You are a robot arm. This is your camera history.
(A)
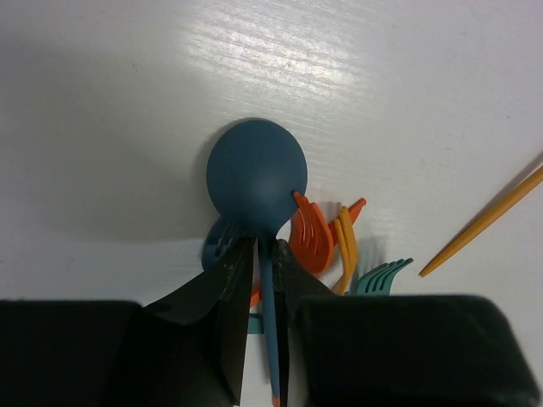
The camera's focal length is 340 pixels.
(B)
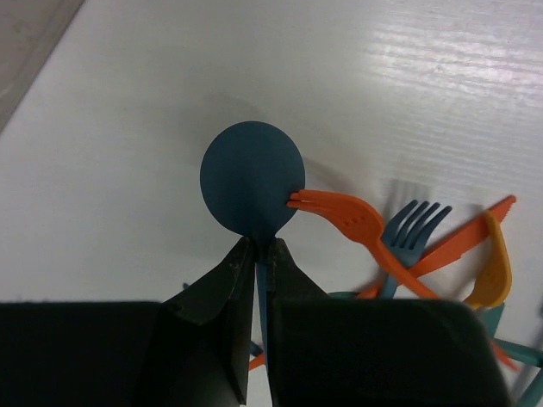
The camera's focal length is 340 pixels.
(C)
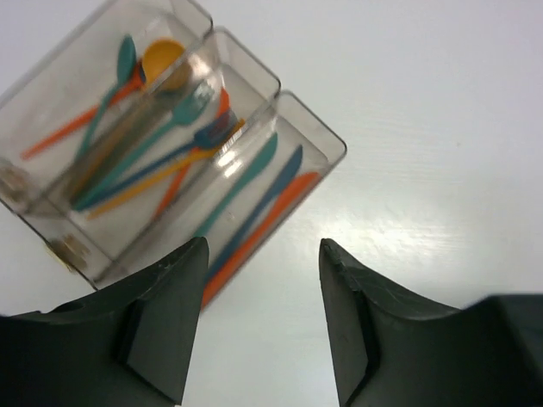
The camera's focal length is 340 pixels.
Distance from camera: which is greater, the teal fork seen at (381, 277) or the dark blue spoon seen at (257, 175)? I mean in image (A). the teal fork
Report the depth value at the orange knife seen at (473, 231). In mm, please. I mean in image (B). about 162 mm
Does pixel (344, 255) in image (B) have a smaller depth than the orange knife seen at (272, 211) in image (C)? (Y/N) Y
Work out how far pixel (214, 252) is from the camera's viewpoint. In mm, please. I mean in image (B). about 199 mm
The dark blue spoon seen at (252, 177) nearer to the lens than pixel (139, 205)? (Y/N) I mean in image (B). Y
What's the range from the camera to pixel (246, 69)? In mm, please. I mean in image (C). about 322 mm
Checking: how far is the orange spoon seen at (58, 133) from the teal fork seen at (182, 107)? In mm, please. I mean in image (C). about 122 mm
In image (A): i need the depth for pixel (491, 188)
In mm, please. about 190 mm
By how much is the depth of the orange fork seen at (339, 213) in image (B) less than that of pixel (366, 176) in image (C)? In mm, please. 195 mm
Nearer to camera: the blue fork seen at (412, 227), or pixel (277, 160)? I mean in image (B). pixel (277, 160)
